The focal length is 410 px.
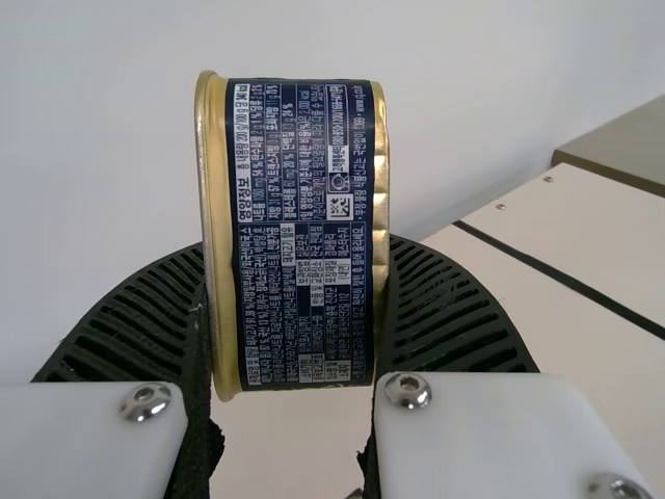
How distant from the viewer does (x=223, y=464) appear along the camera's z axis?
1.114 feet

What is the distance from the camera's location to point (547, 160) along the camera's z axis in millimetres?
765

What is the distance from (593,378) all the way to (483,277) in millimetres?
158

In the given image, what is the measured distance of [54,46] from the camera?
281 mm

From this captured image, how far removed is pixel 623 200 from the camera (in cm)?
62.8

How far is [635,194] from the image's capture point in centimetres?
63.7

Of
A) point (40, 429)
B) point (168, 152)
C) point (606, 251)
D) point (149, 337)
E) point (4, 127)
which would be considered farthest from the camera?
point (606, 251)

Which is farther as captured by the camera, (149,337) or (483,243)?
(483,243)

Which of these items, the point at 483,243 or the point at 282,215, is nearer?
the point at 282,215

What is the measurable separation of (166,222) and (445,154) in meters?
0.386

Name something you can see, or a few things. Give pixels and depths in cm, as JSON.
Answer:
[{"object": "can", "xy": [302, 233], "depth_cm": 10.3}]

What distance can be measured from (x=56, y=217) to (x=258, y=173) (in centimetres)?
30.7

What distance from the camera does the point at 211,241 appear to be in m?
0.101

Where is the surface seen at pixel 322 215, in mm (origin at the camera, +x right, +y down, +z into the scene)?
(-2, -7, 102)

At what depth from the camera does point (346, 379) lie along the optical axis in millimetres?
111

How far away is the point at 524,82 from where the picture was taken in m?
0.596

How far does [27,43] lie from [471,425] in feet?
1.150

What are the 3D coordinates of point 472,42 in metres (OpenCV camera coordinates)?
(0.174, -0.250, 0.500)
